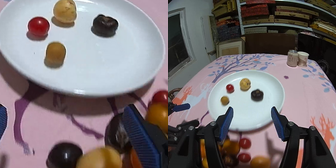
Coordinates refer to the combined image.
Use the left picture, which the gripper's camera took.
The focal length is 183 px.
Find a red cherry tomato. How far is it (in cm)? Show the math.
Location: (38, 26)
Edge pixels: (28, 23), (48, 30)
Span in pixels = sqrt((48 - 28)^2 + (30 - 23)^2) = 21 px
Real span: about 3.1 cm
Distance from the camera = focal length * real span / span in pixels = 183 * 3.1 / 21 = 27.0 cm
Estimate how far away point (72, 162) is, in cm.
14.3
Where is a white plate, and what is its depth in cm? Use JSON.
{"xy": [115, 69], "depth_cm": 24.2}
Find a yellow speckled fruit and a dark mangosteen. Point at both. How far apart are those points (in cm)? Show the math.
Yellow speckled fruit: at (64, 11), depth: about 27.7 cm
Dark mangosteen: at (105, 25), depth: about 27.6 cm
Difference in the image plane: about 6.7 cm
Depth difference = 27.7 - 27.6 = 0.1 cm
Distance = sqrt(difference in the image plane^2 + depth difference^2) = sqrt(6.7^2 + 0.1^2) = 6.7 cm
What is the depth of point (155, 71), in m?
0.21
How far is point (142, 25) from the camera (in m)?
0.30
